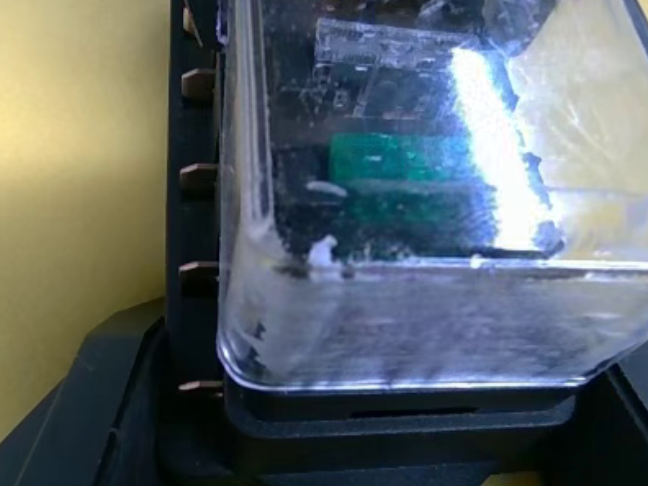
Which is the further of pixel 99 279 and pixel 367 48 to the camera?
pixel 99 279

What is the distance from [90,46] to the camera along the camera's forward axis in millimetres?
117

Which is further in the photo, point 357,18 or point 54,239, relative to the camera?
point 54,239

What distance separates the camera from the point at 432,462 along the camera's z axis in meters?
0.076

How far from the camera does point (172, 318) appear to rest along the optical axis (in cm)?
7.4

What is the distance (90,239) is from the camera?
0.097 m

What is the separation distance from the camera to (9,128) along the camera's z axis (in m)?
0.106

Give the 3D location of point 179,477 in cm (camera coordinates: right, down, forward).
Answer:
(-1.6, 2.6, 6.9)

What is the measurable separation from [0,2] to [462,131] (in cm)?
10.3

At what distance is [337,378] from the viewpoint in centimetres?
6.2

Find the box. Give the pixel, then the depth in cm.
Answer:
(326, 434), 6.7 cm

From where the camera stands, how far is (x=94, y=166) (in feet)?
0.342

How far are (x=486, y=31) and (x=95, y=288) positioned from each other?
64 mm

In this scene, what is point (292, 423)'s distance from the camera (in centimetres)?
6.8

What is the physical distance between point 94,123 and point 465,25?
68 millimetres

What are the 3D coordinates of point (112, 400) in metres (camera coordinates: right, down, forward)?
(-0.022, 0.016, 0.063)
